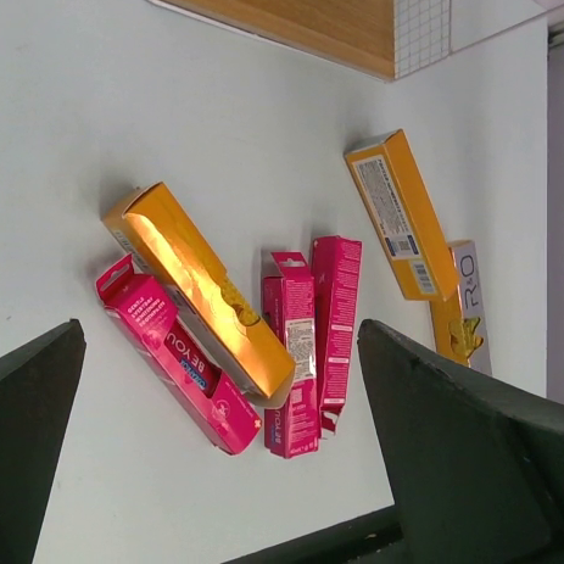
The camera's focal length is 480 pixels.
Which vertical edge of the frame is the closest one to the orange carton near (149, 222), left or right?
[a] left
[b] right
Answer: a
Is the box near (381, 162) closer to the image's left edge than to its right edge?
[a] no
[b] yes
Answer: a
